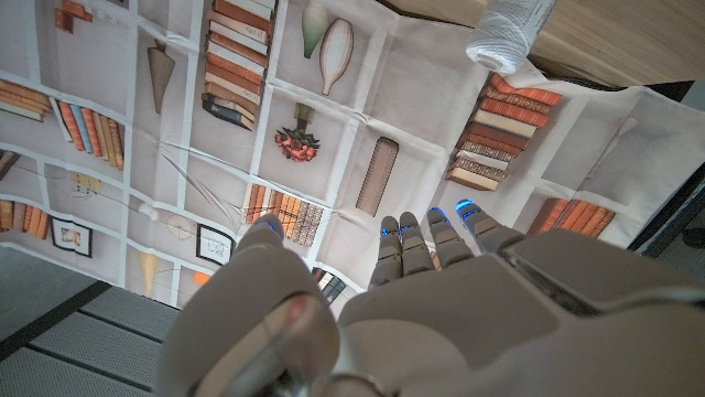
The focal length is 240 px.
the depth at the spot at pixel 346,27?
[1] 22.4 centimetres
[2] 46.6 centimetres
2
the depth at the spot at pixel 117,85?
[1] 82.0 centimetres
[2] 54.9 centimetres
2
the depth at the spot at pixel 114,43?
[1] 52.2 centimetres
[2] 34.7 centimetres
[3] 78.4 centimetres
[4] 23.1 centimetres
1
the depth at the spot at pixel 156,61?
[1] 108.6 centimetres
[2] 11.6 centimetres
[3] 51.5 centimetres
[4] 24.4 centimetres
3
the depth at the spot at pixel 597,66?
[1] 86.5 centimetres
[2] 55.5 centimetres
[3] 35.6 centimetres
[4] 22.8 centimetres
3
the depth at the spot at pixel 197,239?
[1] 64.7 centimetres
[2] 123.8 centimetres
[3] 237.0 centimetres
1
